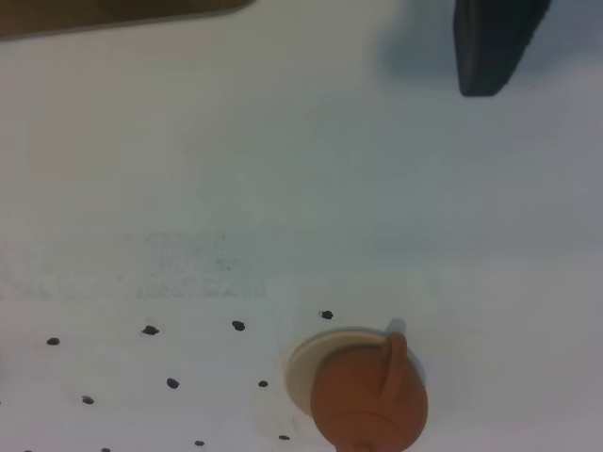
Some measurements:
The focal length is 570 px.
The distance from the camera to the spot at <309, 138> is 193 millimeters.
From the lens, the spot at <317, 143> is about 193 millimeters away.
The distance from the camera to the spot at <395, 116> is 184 millimeters.
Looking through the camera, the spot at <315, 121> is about 189 millimeters away.
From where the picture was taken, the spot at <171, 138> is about 198 millimeters away.
